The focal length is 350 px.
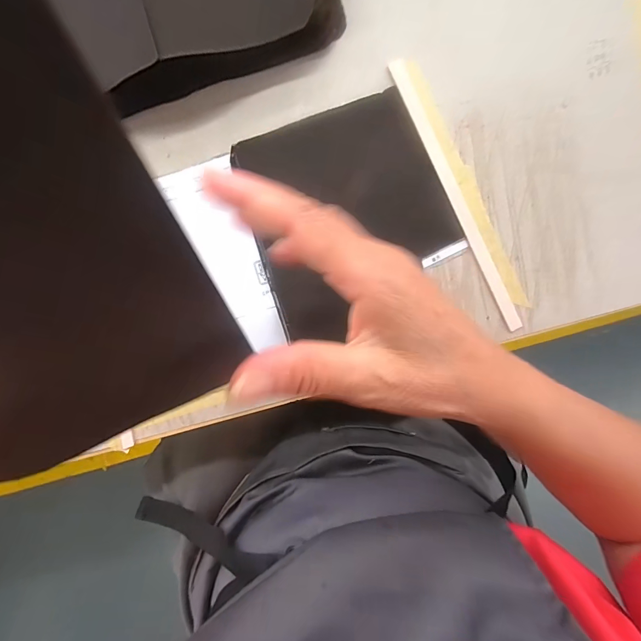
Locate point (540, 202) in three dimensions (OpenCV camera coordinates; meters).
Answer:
(0.166, -0.089, 0.267)

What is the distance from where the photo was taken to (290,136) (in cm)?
27.2

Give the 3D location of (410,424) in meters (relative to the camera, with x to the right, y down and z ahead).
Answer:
(0.104, 0.120, 0.409)

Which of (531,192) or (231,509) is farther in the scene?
(231,509)

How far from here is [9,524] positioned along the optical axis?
39.8 cm

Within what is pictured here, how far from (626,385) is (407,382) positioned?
67.41 inches

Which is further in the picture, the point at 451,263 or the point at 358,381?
the point at 451,263

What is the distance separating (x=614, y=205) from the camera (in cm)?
26.6

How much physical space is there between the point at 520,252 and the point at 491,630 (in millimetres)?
236

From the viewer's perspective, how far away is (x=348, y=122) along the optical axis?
27.0 centimetres

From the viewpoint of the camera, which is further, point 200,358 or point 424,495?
point 424,495

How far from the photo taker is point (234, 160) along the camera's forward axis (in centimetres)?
27.2

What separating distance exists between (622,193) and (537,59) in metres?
0.116

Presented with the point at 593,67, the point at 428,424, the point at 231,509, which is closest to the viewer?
the point at 593,67

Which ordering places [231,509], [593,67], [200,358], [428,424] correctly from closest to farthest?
1. [200,358]
2. [593,67]
3. [231,509]
4. [428,424]

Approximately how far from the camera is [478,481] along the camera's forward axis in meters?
0.344

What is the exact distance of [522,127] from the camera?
262mm

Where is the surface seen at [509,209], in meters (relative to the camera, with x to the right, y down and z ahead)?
(0.143, -0.085, 0.269)

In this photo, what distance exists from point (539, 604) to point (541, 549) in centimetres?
4.7

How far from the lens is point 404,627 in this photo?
181 millimetres

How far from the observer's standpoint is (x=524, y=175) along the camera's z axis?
266 millimetres

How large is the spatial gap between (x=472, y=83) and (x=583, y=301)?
18.5cm

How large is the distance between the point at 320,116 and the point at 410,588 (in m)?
0.317
